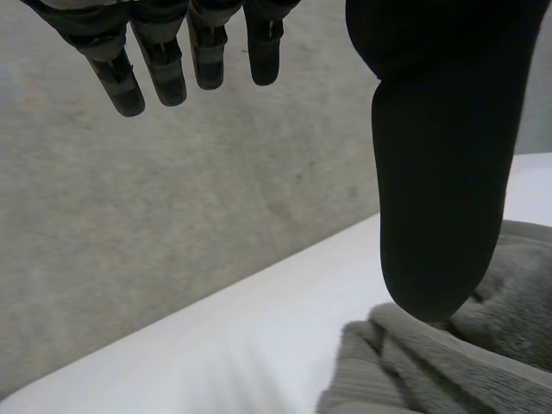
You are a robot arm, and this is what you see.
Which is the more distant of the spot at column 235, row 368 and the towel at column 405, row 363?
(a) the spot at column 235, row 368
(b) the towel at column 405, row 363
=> a
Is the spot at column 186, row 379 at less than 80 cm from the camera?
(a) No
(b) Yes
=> b
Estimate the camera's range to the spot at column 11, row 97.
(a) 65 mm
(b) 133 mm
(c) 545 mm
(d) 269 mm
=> c
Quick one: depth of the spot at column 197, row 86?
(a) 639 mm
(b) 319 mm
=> a
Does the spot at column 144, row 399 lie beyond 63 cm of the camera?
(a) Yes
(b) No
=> b
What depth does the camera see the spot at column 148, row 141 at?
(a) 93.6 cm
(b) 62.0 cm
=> b
